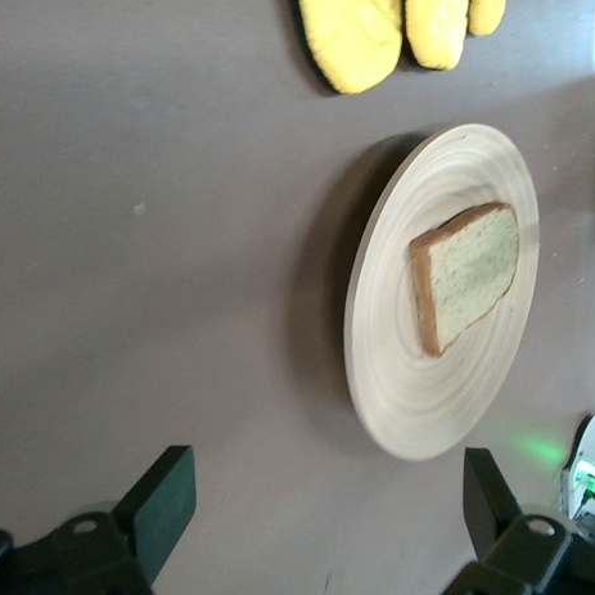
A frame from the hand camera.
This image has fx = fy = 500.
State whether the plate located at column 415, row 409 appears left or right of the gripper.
Right.

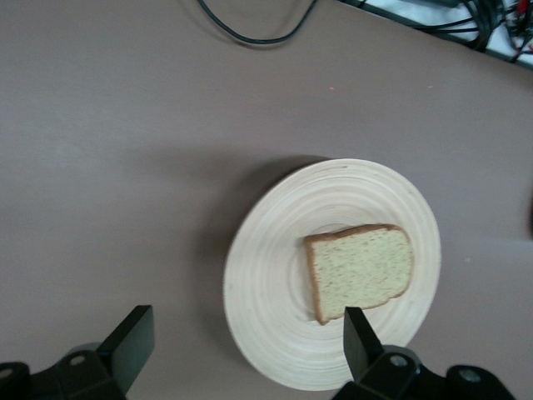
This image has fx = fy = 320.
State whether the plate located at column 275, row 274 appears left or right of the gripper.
Right.

